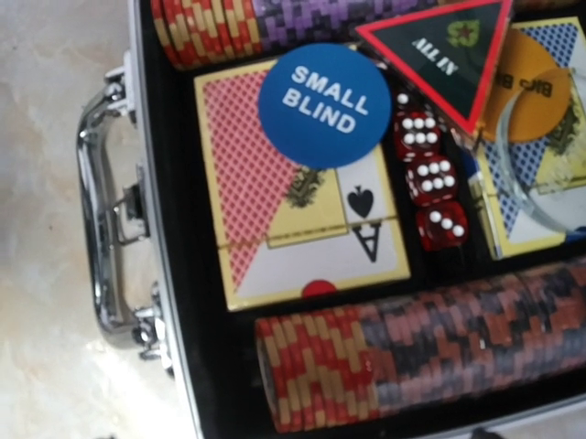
**Question:** Determine whether the spot at (569, 69) is positioned farther from the camera than the spot at (113, 62).
**Answer:** Nope.

**Question:** Camera distance of the spot at (546, 308)?
**Answer:** 135 mm.

**Question:** How far off is the spot at (551, 216) from whoever took this picture?
**Answer:** 153 mm.

**Question:** Distance of the spot at (569, 69) relative to the spot at (546, 308)?
**Answer:** 93 mm.

**Question:** In this picture, how far from the camera is the spot at (219, 136)?
**Answer:** 171 mm.

**Question:** I need to know if the spot at (265, 112) is closer than 380 mm to the camera.
**Answer:** Yep.

